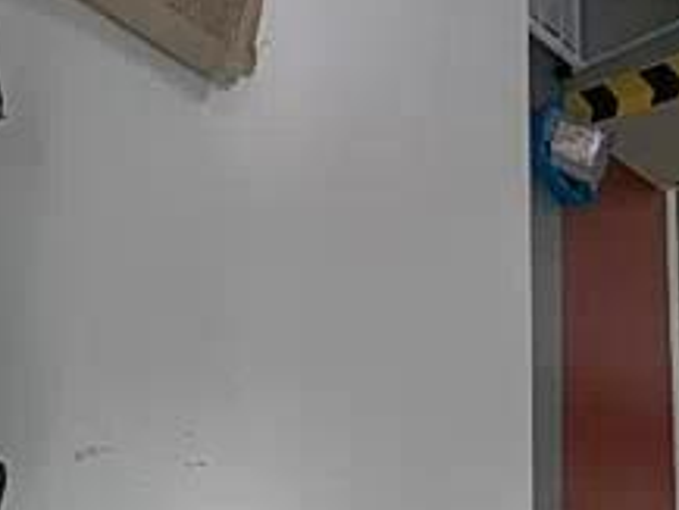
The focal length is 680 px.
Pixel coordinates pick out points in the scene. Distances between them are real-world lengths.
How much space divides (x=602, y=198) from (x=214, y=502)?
2.473 m

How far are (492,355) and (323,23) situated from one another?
0.765ft

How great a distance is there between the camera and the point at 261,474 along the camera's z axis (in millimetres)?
308

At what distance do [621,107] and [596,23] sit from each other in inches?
11.78

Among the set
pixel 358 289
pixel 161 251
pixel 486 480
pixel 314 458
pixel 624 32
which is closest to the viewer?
pixel 161 251

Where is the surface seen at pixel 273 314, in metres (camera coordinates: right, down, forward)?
(-0.033, 0.029, 0.328)

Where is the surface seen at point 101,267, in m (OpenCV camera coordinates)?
(-0.096, 0.005, 0.267)

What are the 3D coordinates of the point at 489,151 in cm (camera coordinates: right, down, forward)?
(10.2, -7.1, 48.5)

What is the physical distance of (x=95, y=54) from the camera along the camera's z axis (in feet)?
0.916

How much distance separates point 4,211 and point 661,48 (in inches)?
91.55

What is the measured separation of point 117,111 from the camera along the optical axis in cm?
28.3

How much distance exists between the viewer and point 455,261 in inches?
17.27

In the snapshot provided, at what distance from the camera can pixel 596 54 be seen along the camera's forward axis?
2.352 m

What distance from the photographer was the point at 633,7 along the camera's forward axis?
229.3cm

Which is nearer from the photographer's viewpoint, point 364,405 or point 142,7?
point 142,7

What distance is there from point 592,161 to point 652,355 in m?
0.909

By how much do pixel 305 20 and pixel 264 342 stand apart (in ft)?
0.583

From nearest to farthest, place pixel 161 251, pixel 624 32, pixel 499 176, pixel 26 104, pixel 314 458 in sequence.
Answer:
pixel 26 104 → pixel 161 251 → pixel 314 458 → pixel 499 176 → pixel 624 32

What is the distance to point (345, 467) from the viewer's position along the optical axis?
0.346 m

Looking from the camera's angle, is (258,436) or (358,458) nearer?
(258,436)

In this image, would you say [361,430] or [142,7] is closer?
[142,7]

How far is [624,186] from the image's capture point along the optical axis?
2.697 metres

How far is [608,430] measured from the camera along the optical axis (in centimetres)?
231.3
